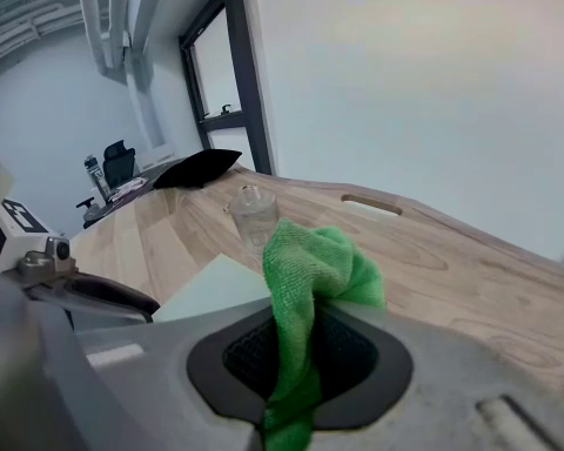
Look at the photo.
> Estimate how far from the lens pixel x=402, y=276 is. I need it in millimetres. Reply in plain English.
From the viewpoint of this photo, pixel x=402, y=276 is 180 mm away.
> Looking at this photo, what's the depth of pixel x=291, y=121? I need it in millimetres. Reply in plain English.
In this image, the depth of pixel x=291, y=121 is roughly 822 mm.
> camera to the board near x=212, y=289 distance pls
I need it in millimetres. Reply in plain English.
From the look of it, the board near x=212, y=289 is 153 mm from the camera.
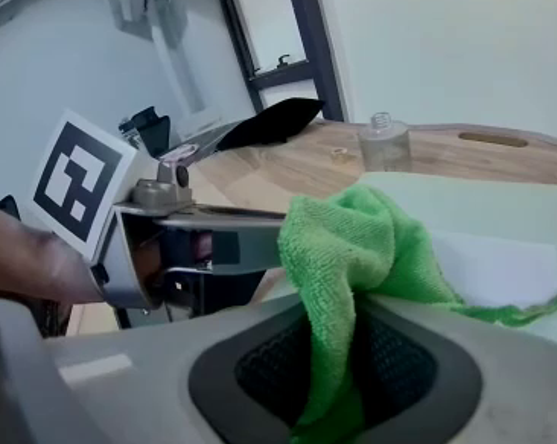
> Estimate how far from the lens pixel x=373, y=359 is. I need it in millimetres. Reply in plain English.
From the viewpoint of this photo, pixel x=373, y=359 is 81 mm away.
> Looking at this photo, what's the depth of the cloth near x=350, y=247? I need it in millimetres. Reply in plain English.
In this image, the depth of the cloth near x=350, y=247 is roughly 89 mm.
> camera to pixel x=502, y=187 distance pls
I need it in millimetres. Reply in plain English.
From the look of it, pixel x=502, y=187 is 122 mm from the camera.
